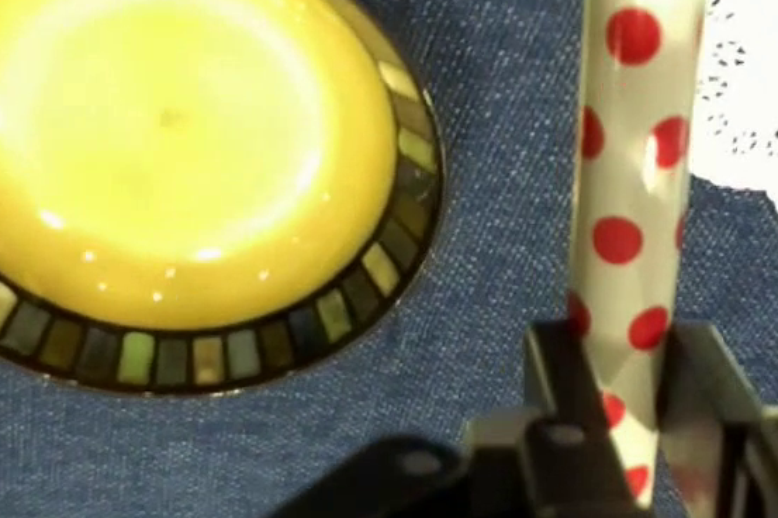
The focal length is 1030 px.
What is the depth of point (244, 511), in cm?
54.4
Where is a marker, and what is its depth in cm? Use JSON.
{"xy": [635, 121], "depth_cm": 14.9}
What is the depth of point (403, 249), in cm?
38.0
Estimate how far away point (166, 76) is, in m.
0.363
